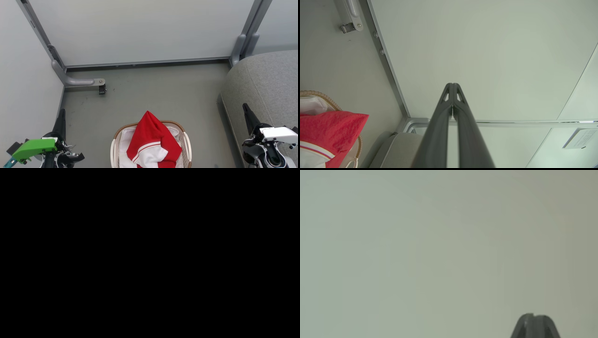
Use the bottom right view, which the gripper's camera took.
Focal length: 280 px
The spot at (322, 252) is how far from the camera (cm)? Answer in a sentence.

The range from the camera to the spot at (322, 252) is 71.4cm.

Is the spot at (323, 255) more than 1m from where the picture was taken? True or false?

false

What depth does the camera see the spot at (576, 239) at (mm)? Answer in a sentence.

The camera is separated from the spot at (576, 239) by 619mm.

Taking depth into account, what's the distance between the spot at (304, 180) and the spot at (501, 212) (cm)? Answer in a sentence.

The distance separating the spot at (304, 180) and the spot at (501, 212) is roughly 38.8cm.

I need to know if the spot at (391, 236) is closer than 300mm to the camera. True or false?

false

